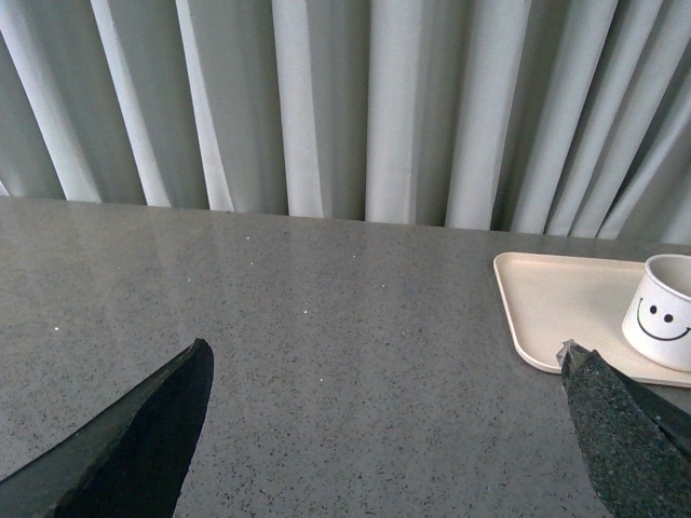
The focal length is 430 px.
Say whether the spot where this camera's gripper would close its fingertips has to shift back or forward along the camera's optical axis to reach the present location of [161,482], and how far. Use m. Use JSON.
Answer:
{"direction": "back", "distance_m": 0.023}

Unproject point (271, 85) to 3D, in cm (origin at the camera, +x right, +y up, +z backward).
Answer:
(-10.6, 26.1, -62.2)

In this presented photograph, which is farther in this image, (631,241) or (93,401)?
(631,241)

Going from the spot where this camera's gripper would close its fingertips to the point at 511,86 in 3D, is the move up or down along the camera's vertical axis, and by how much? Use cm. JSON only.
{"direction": "up", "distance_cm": 25.3}

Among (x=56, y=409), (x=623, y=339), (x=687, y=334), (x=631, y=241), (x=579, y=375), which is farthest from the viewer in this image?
(x=631, y=241)

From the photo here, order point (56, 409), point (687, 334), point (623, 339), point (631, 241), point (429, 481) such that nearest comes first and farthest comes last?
1. point (429, 481)
2. point (56, 409)
3. point (687, 334)
4. point (623, 339)
5. point (631, 241)

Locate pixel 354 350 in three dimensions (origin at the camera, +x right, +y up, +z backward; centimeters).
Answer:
(1.0, -8.6, -44.0)

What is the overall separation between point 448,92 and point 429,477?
0.496m

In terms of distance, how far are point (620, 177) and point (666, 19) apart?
19.4 cm

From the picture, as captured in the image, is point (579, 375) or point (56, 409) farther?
point (56, 409)

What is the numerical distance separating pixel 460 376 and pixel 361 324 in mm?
121

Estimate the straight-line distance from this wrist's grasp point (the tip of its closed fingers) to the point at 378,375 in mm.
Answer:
320

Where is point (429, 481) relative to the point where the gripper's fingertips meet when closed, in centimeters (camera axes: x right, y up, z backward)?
(5.4, -13.9, -21.6)

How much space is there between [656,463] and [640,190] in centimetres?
66.1

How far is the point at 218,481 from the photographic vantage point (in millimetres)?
315

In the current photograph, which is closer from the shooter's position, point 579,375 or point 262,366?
point 579,375

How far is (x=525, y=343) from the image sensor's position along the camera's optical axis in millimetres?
452

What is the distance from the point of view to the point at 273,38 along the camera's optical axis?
23.06 inches

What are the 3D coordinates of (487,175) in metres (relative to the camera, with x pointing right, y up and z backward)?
(0.209, 0.132, -0.630)

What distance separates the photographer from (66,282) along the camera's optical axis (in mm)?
546

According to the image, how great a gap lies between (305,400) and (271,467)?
69 mm

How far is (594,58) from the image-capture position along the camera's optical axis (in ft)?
1.678

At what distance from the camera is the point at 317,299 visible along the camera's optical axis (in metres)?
0.515

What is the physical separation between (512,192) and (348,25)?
0.347m

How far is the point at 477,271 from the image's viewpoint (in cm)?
57.6

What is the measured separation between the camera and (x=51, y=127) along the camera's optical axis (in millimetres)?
677

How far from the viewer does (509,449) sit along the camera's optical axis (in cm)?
34.2
